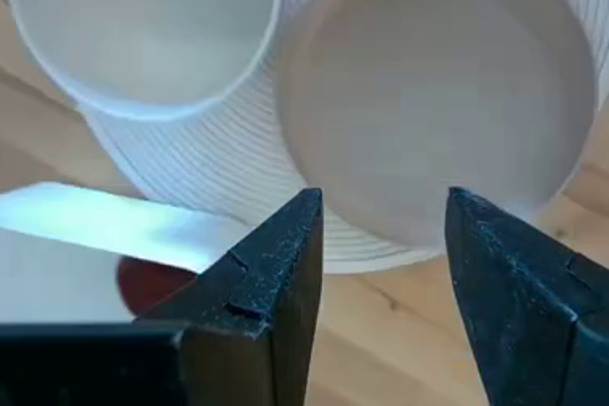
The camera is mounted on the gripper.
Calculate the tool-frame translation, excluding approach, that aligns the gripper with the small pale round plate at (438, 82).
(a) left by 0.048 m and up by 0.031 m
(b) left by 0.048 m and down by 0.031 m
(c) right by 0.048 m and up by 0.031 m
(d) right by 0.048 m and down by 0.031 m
(d) right by 0.048 m and down by 0.031 m
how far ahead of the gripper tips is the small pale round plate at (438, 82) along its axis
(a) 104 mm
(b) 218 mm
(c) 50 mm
(b) 218 mm
